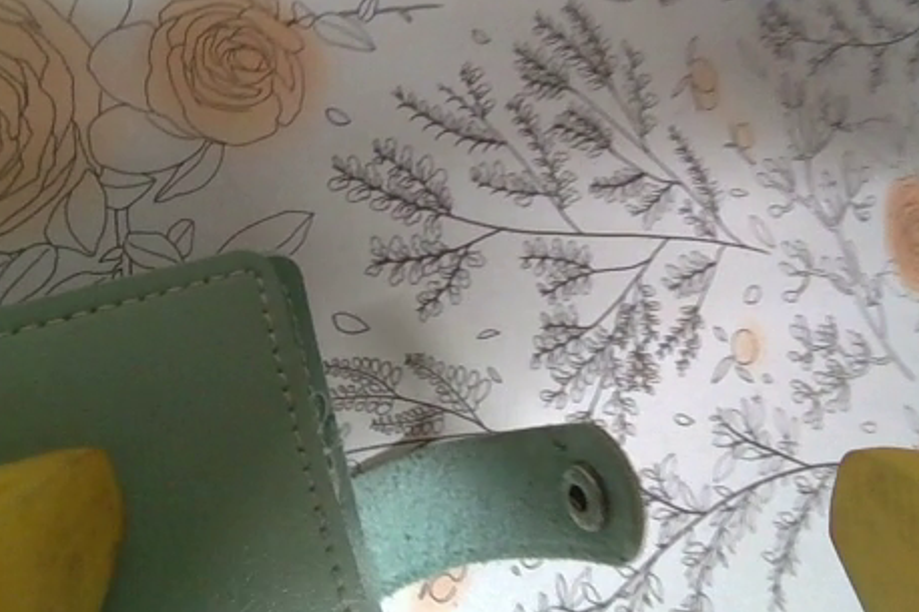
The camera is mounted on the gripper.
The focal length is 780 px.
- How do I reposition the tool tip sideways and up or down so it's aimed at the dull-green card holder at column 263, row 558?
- left 1.2 in, down 0.6 in
